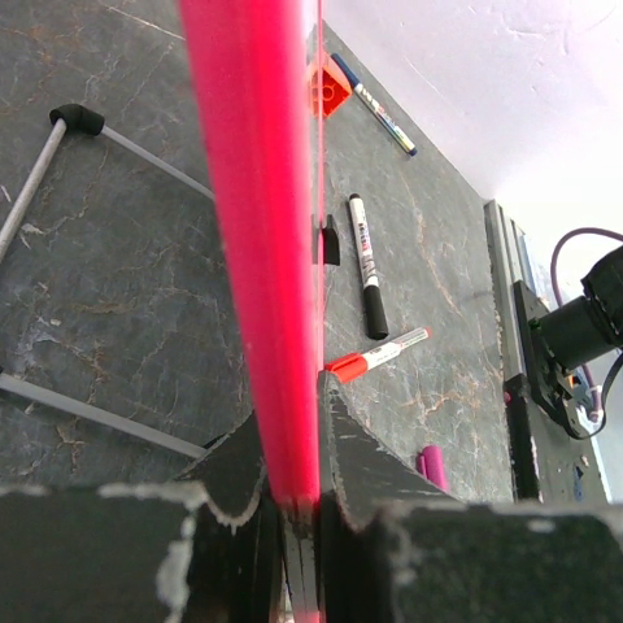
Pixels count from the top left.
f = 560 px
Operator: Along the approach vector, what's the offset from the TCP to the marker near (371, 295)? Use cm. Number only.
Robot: 17.1
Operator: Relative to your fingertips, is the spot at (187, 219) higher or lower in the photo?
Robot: Higher.
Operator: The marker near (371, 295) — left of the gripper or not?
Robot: No.
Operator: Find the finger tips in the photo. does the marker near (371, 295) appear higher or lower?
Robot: Higher.
